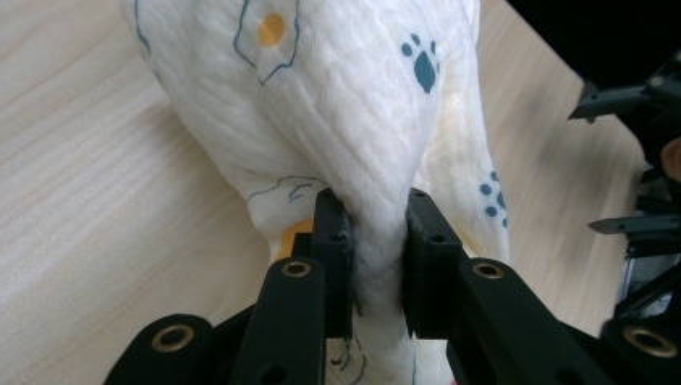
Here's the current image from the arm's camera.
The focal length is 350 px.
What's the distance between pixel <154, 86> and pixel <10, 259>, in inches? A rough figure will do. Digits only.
4
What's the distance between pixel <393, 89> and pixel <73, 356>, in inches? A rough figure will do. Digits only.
6
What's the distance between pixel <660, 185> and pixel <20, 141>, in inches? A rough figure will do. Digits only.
18
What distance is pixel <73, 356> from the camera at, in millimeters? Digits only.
133
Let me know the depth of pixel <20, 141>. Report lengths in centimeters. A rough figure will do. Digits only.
15
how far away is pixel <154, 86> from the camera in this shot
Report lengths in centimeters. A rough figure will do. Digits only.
18
